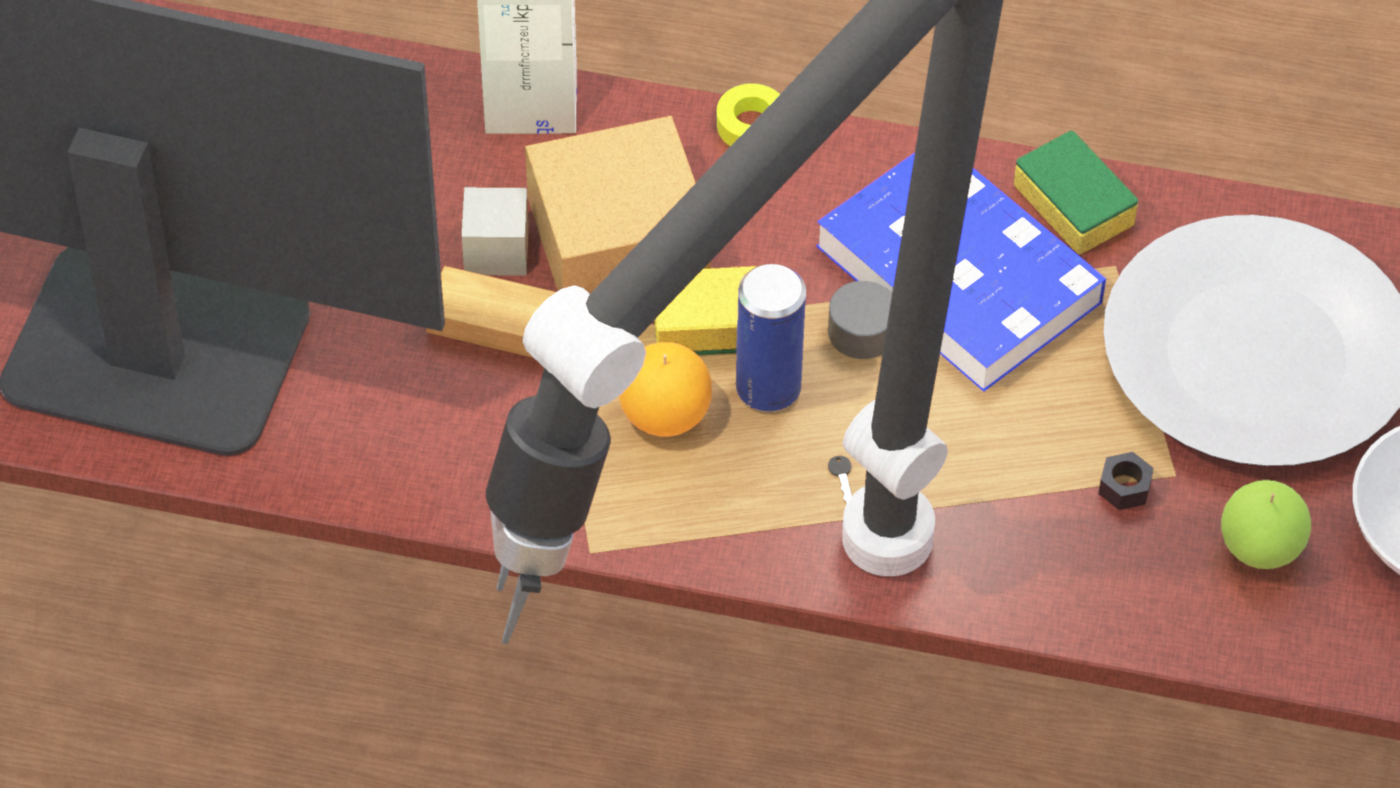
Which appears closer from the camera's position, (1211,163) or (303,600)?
(303,600)

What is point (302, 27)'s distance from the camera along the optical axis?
3.28 meters

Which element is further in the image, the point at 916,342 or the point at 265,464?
the point at 265,464

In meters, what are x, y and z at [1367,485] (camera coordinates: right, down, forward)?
(0.525, 0.072, 2.976)

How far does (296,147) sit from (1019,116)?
1.48 metres

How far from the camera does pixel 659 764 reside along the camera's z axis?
3643 millimetres

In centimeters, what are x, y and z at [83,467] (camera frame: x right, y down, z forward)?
(-49.0, 5.8, 301.0)

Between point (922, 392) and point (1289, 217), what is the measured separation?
1.714 feet

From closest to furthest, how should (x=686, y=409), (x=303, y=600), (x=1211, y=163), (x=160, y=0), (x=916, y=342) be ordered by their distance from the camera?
1. (x=916, y=342)
2. (x=686, y=409)
3. (x=160, y=0)
4. (x=303, y=600)
5. (x=1211, y=163)

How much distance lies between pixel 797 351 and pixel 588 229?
0.21 meters

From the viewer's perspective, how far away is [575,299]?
7.981ft

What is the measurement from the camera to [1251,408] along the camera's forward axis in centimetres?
304.6

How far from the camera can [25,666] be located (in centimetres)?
370.3

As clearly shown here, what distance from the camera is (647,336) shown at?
3089mm

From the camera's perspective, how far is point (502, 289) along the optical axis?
3083mm

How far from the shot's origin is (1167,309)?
122.07 inches

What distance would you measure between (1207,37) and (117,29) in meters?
1.75
